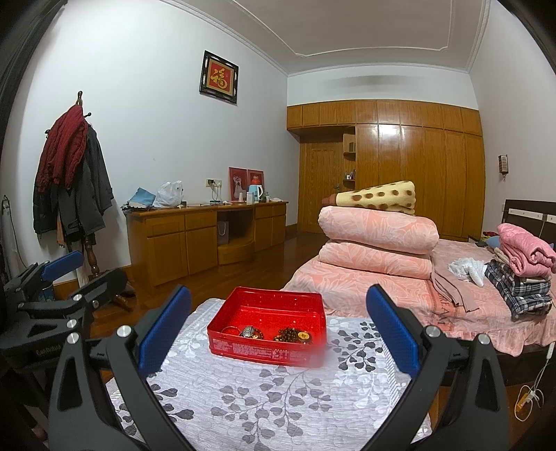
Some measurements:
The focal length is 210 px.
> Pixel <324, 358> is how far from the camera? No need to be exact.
0.4 meters
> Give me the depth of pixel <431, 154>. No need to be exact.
2.5 meters
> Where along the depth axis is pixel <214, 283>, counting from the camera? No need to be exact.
1.8 meters
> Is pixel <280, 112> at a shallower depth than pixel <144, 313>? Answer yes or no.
No
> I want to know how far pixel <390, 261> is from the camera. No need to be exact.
0.9 meters
